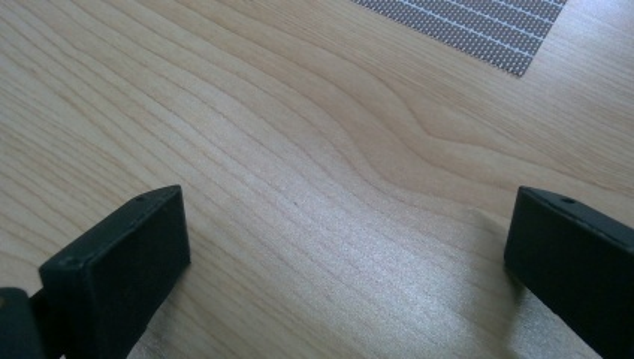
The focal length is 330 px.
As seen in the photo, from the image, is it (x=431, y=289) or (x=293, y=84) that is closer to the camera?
(x=431, y=289)

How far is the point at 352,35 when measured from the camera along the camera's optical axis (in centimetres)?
13.7

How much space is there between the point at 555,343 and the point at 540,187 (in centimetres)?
4.7

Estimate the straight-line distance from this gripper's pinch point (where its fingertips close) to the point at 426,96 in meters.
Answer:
0.051

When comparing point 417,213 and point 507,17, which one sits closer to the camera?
point 417,213

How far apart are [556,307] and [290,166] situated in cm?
7.9

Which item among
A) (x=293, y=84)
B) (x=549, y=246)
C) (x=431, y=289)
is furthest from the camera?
(x=293, y=84)

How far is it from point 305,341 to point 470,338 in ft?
0.145

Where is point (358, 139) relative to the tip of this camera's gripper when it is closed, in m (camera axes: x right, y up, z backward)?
(0.006, 0.020, -0.002)

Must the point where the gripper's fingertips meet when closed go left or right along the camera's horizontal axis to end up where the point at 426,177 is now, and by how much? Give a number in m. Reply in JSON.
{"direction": "right", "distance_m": 0.028}

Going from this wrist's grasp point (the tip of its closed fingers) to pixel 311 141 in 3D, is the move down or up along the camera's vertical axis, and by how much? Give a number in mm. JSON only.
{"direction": "up", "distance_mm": 20}

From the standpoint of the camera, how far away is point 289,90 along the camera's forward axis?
0.406ft

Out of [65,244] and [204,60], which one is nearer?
[65,244]

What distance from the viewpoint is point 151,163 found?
0.110 m

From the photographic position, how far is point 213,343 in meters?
0.085

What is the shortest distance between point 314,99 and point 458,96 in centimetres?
5.4

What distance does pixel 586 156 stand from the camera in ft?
0.365

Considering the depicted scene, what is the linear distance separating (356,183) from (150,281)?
0.065 metres

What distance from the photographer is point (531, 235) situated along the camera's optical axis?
7.6 centimetres

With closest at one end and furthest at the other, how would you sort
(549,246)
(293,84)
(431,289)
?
(549,246)
(431,289)
(293,84)

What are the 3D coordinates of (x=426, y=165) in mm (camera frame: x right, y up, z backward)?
(37, 5, -110)

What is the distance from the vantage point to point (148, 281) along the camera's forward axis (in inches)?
2.66

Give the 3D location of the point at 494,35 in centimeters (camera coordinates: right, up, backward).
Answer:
(7.5, 6.1, -13.7)

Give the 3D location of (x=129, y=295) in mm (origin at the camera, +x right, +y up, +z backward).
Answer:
(-36, -22, -62)

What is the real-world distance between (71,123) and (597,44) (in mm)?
210

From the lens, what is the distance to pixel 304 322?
0.088 metres

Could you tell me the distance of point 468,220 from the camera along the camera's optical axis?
0.101m
